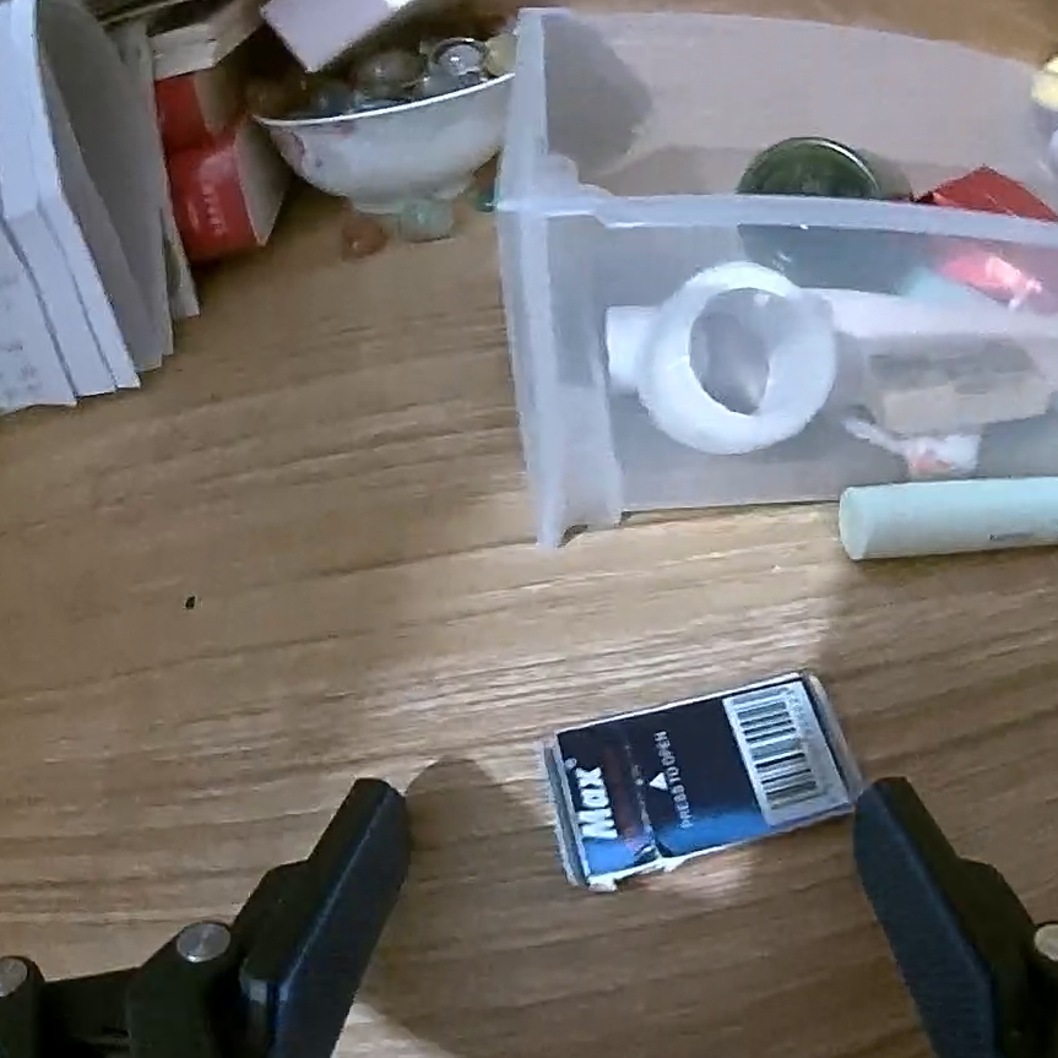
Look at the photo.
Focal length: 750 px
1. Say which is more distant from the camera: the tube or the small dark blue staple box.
the tube
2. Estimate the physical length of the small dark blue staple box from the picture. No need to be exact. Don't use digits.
five centimetres
